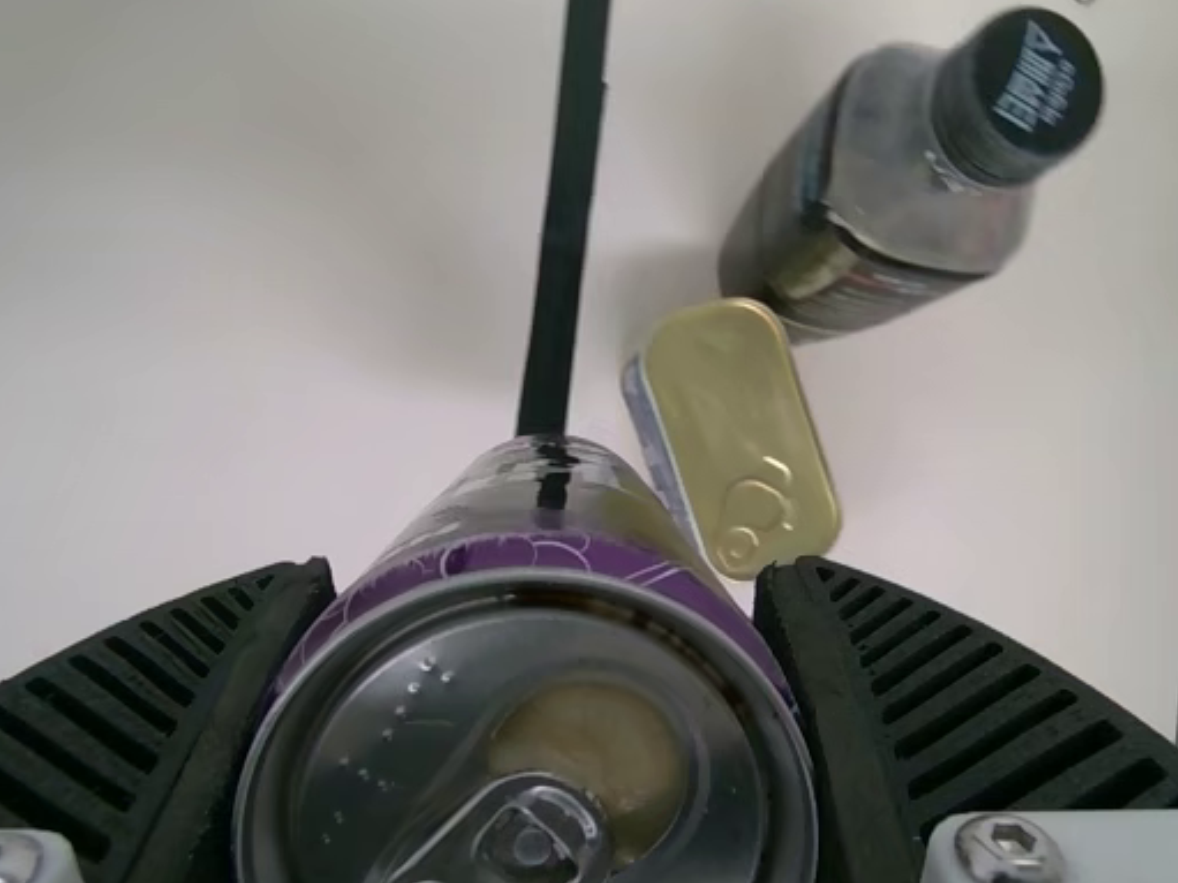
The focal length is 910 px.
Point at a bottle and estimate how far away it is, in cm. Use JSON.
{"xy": [895, 204], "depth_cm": 25.5}
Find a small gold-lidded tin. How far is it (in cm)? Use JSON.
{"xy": [715, 400], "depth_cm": 32.6}
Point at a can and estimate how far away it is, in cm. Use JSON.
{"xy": [526, 805], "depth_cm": 8.2}
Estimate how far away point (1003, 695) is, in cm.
8.8
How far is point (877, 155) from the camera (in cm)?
25.3
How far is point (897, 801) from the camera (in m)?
0.076
